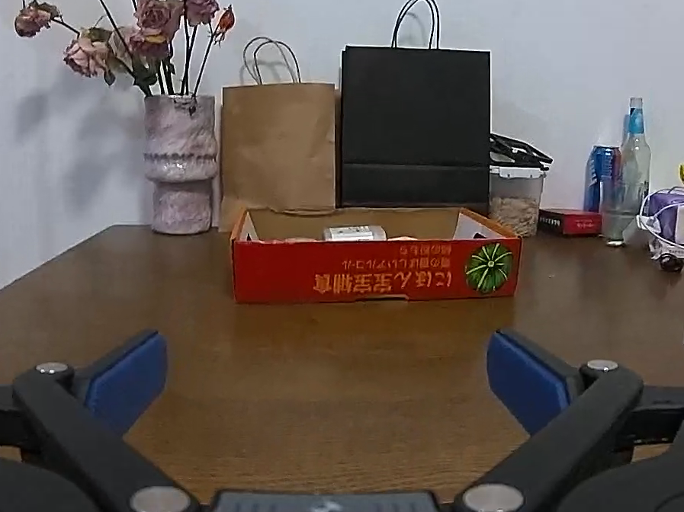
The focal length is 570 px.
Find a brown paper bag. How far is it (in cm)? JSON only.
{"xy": [278, 144], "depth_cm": 99.4}
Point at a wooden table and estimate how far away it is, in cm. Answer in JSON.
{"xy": [332, 373], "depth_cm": 44.6}
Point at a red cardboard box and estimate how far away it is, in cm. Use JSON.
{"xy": [376, 276], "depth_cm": 61.8}
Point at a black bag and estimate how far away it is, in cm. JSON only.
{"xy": [414, 125], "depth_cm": 94.7}
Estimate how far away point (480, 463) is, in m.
0.311
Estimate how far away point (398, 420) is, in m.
0.369
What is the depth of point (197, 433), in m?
0.346
